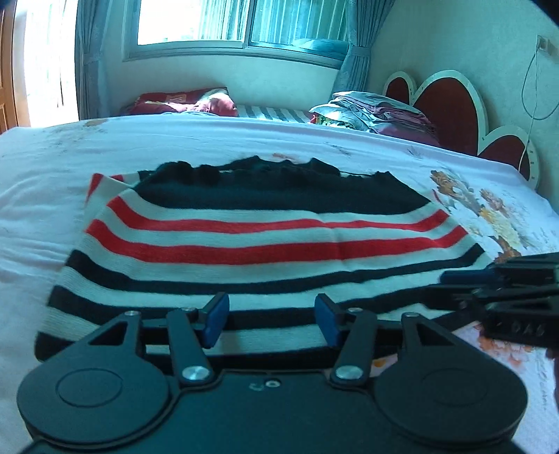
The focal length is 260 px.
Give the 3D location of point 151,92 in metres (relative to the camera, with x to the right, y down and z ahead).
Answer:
(-0.859, -1.011, 1.471)

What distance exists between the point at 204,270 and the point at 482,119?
1547mm

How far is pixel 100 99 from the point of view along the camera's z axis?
130.7 centimetres

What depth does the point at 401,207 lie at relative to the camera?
0.32 meters

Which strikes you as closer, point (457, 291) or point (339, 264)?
point (457, 291)

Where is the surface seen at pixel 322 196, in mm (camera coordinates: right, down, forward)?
(60, -50, 315)

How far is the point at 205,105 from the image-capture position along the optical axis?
1.29 metres

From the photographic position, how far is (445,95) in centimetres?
117.0

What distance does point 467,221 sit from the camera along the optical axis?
1.193 ft

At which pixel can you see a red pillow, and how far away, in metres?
(182, 101), 1.383 metres

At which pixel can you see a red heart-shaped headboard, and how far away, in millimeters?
(450, 104), 1151 millimeters

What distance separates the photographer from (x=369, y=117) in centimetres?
107.3

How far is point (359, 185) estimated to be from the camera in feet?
1.15

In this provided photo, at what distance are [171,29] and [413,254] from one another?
7.001 ft

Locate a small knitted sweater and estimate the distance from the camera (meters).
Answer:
[244,238], 0.230 meters

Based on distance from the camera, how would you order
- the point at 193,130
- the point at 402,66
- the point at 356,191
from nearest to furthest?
the point at 356,191, the point at 193,130, the point at 402,66

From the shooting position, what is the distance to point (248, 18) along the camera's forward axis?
1355 mm

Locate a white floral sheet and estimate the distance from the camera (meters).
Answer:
(489, 209), 0.416 meters

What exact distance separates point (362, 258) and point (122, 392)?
0.722 ft

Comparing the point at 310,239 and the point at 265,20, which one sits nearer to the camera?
the point at 310,239

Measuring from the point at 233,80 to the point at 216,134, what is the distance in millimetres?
1504
